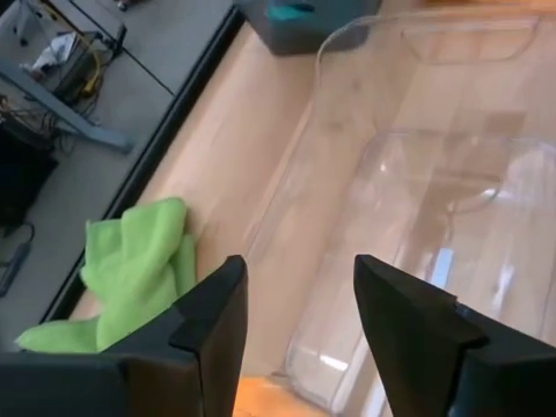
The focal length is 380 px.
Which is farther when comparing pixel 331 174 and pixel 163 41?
pixel 163 41

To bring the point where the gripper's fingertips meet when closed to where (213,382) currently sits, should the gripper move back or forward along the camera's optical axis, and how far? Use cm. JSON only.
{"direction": "back", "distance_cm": 4.0}

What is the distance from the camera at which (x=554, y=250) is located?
0.801 feet

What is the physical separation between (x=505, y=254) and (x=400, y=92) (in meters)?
0.173

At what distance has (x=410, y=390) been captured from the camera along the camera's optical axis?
0.244ft

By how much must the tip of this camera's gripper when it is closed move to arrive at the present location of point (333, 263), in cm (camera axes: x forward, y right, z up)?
(19.2, 3.8, -2.4)

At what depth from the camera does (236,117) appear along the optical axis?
0.431 m

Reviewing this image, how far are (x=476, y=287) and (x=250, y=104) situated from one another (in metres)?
0.296

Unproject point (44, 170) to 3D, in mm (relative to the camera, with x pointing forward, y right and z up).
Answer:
(2444, -1566, 252)

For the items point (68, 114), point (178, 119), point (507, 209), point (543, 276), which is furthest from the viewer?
point (68, 114)

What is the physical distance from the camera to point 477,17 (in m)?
0.352

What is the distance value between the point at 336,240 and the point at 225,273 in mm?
227

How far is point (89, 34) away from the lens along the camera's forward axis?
3025 millimetres

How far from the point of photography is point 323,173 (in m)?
0.345

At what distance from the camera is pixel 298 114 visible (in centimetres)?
39.3

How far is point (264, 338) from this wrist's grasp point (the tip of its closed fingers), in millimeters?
205

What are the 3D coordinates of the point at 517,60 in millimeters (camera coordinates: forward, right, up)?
(316, 197, 122)

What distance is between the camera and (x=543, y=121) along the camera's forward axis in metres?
0.284

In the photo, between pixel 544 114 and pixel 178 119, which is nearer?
pixel 544 114

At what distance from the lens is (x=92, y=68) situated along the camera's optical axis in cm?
290.9

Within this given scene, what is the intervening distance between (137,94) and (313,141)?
2.363 meters

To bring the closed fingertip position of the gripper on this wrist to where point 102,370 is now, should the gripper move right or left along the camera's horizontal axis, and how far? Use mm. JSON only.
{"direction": "left", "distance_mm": 22}

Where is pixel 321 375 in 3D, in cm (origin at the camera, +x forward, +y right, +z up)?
(26.6, 3.1, -11.9)

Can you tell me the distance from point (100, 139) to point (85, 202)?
0.424 m

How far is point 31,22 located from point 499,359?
4.548 meters

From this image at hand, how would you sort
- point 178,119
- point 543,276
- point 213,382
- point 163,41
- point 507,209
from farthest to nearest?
point 163,41, point 178,119, point 507,209, point 543,276, point 213,382
